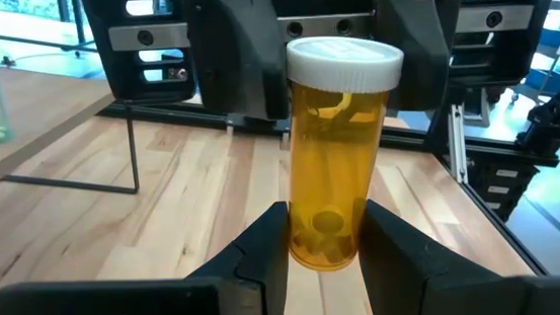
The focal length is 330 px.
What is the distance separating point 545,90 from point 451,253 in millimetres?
4650

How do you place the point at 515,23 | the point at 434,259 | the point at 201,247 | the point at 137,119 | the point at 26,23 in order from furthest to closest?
the point at 26,23 → the point at 137,119 → the point at 201,247 → the point at 515,23 → the point at 434,259

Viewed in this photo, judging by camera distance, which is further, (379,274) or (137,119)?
(137,119)

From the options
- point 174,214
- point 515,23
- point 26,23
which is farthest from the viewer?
point 26,23

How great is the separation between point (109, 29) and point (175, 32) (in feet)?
0.083

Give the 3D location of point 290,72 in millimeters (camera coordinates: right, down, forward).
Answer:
(2, -20, 77)

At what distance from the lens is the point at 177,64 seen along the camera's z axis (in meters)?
0.151

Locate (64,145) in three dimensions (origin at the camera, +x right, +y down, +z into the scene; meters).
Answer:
(-0.335, -0.019, 0.516)

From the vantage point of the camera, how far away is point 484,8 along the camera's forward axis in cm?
13.2

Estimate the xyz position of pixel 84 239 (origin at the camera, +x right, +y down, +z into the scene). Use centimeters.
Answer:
(-20.9, 8.8, 35.5)

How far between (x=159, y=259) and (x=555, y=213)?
2.751 m

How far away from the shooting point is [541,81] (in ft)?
11.719

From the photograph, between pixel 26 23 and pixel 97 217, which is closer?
pixel 97 217

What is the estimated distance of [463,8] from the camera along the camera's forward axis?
0.132 meters

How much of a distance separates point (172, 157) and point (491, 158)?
638 millimetres

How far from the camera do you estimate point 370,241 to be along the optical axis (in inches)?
3.36

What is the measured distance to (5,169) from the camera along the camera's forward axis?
0.219m

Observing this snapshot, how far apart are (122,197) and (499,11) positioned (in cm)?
42.9

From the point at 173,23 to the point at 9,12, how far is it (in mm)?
4725

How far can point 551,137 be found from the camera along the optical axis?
26.23 inches

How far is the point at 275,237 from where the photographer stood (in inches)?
3.06

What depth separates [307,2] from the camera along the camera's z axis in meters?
0.132

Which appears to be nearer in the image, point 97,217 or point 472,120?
point 97,217
